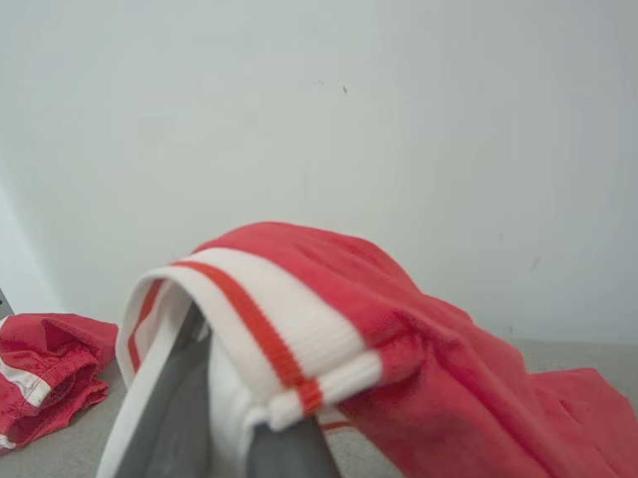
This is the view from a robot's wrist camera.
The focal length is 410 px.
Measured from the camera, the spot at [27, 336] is thirty-six centimetres away.
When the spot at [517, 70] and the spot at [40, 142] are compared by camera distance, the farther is the spot at [40, 142].
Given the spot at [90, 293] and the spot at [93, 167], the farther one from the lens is the spot at [90, 293].
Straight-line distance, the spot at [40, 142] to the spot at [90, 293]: thirty-seven centimetres.
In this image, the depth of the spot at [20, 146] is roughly eighty-six centimetres.
